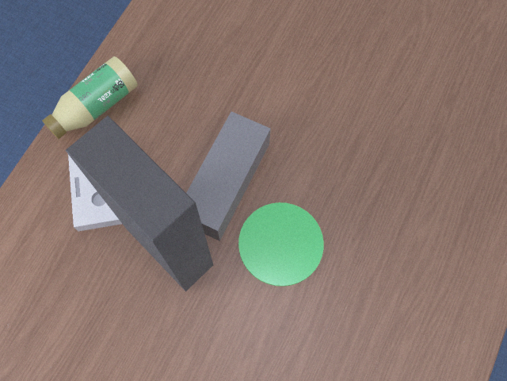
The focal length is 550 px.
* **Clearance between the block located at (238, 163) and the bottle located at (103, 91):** 133 mm
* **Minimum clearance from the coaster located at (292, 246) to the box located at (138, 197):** 34 mm
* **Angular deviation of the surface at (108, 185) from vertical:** 90°
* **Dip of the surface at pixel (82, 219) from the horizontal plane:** 0°
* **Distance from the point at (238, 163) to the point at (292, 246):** 118 mm
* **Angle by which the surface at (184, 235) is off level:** 90°
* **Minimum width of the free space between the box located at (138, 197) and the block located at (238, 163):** 8 mm
